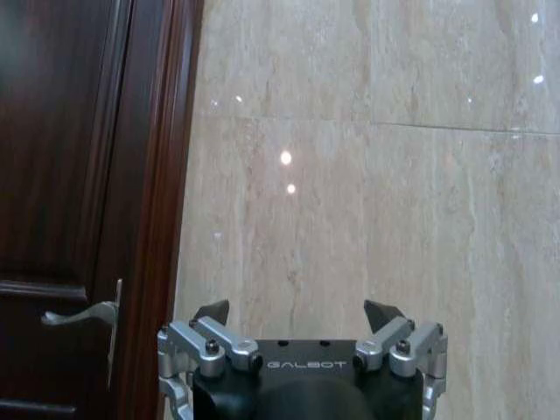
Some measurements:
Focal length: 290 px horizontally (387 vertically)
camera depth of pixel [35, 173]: 0.52 meters.
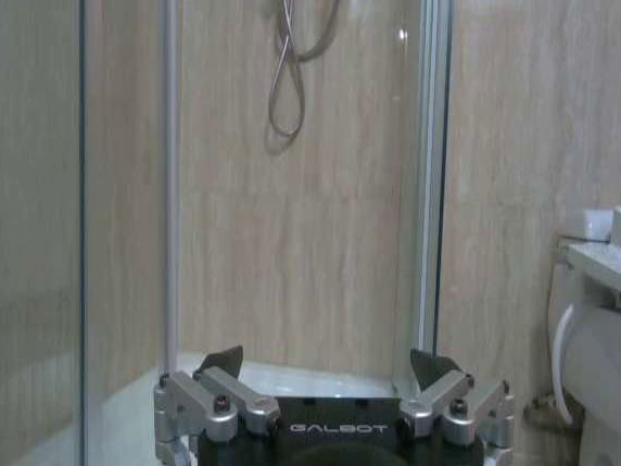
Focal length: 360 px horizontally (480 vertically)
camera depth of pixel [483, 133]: 1.12 meters.
